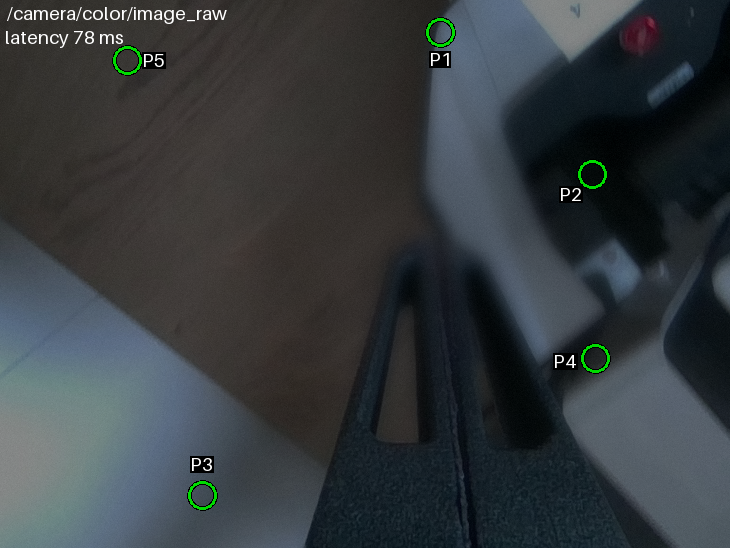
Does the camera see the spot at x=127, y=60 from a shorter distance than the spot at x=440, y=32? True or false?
false
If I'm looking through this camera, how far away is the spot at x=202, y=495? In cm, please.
~85.0 cm
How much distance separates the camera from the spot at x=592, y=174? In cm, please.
~61.2 cm
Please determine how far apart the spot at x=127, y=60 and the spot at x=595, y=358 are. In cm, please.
~79.5 cm
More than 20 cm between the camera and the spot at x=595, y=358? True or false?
true
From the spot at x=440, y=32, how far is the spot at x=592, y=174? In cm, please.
~21.0 cm
